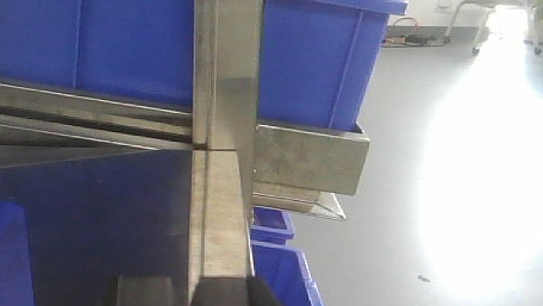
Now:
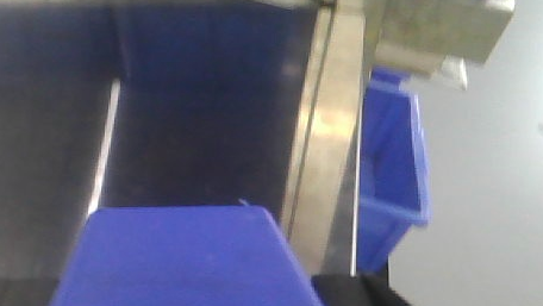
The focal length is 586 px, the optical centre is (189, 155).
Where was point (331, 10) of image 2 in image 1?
[205, 149]
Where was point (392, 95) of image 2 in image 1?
[280, 251]
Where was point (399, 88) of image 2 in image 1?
[285, 246]
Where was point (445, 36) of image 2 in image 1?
[314, 170]
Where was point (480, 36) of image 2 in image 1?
[344, 166]
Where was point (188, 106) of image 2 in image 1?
[69, 245]
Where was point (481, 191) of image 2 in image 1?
out of view
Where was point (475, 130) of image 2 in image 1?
[363, 287]
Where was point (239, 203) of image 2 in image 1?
out of view
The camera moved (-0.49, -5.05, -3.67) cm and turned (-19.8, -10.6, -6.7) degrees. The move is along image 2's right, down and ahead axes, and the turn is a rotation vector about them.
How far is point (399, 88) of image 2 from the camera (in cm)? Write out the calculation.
Match in image 1: (285, 246)
Lens distortion: small
Corrected for the turn = (285, 246) rotated by (19.8, 10.6, 6.7) degrees = (403, 59)
Disparity in y = 59 - 88 = -29 px
Pixels from centre = 59 - 155 = -96 px
Depth = (focal length · move down - pixels from centre · move ahead) / disparity = (586 · (-5.05) - (-96) · (-3.67)) / (-29) = (-2959.3 - 352.32) / (-29) = -3311.62 / (-29) = 114.2 cm
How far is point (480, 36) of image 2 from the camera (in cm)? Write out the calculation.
Match in image 1: (344, 166)
Lens distortion: small
Corrected for the turn = (344, 166) rotated by (19.8, 10.6, 6.7) degrees = (490, -23)
Disparity in y = -23 - 36 = -59 px
Pixels from centre = -23 - 155 = -178 px
Depth = (focal length · move down - pixels from centre · move ahead) / disparity = (586 · (-5.05) - (-178) · (-3.67)) / (-59) = (-2959.3 - 653.26) / (-59) = -3612.56 / (-59) = 61.2 cm
